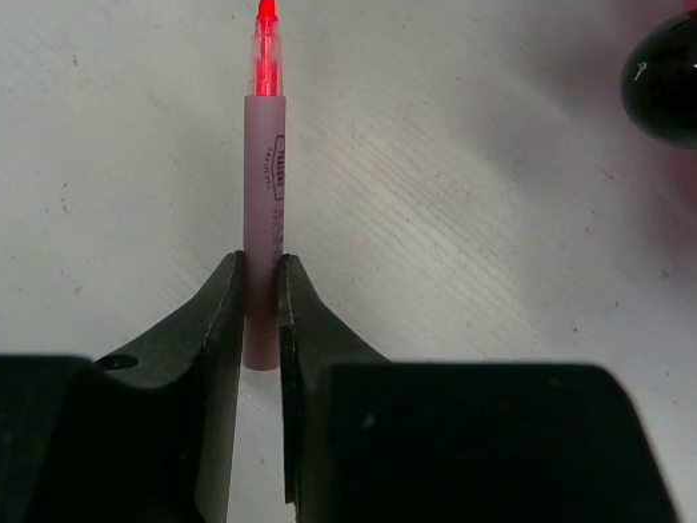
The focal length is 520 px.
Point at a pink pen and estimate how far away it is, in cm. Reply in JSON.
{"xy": [265, 102], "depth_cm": 13.4}
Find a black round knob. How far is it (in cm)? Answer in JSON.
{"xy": [668, 68], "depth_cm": 11.1}
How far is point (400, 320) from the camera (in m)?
0.19
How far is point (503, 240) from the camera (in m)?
0.19
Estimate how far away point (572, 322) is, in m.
0.19
